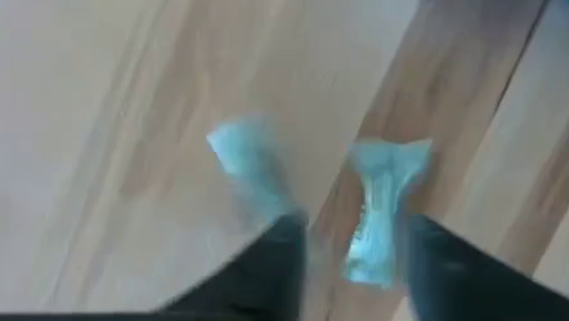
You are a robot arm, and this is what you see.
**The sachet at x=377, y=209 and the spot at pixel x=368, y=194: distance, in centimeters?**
0.7 centimeters

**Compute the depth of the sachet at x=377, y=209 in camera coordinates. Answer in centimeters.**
The depth is 15.4 centimeters.

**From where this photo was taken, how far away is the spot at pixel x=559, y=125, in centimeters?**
About 14.9 centimeters from the camera.

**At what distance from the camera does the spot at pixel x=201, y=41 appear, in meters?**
Estimated at 0.151 meters.

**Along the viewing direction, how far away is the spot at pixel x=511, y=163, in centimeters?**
About 15.1 centimeters from the camera.

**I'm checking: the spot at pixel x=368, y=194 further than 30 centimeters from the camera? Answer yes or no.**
no

